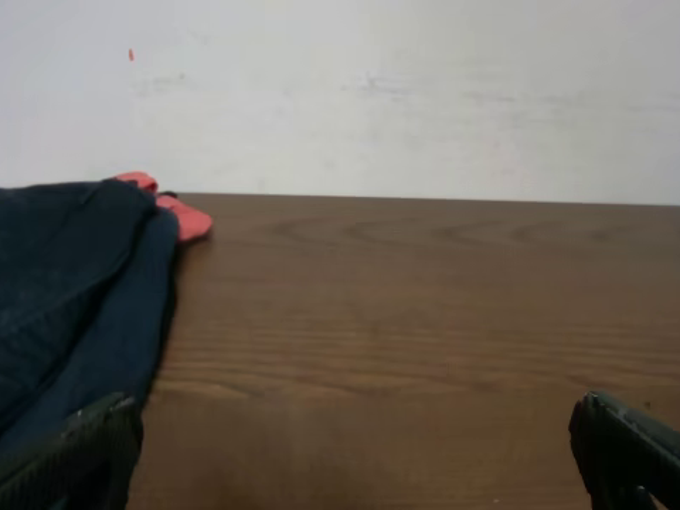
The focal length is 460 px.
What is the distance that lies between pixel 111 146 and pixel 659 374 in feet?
2.017

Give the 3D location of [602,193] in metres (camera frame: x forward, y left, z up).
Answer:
(0.644, -0.379, 0.089)

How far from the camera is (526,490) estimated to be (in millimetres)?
263

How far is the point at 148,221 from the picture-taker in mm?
427

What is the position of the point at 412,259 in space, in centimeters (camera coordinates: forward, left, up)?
(48.6, -7.8, -0.5)

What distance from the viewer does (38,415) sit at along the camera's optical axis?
0.270 metres

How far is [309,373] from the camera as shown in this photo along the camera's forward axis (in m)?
0.339

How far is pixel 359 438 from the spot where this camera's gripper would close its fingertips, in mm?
213

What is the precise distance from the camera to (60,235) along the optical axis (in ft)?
1.329

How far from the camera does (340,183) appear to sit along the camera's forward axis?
609 mm

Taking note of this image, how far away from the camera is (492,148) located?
0.600 m

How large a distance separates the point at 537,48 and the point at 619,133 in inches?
6.83

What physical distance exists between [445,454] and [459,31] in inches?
18.22

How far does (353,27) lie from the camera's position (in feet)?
1.709

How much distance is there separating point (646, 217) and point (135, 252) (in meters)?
0.635

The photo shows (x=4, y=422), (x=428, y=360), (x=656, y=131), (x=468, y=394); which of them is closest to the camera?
(x=4, y=422)

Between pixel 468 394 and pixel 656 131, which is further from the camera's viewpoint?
pixel 656 131

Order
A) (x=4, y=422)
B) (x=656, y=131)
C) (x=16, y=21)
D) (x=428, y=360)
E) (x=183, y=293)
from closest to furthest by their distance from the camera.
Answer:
(x=4, y=422), (x=428, y=360), (x=183, y=293), (x=16, y=21), (x=656, y=131)

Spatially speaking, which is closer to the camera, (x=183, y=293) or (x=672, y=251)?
(x=183, y=293)

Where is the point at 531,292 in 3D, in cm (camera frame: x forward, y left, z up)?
(44.3, -18.9, -3.7)

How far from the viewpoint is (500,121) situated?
1.913ft

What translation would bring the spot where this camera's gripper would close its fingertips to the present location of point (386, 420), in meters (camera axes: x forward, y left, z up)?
(0.209, -0.028, -0.076)

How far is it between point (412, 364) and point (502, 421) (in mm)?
75

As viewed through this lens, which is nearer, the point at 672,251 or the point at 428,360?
the point at 428,360

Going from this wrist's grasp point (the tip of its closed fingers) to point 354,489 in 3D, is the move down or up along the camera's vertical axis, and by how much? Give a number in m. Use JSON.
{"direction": "down", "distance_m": 0.100}

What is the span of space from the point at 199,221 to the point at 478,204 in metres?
0.362

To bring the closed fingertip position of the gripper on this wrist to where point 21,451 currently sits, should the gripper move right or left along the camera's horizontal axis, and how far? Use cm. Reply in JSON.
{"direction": "left", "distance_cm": 5.0}
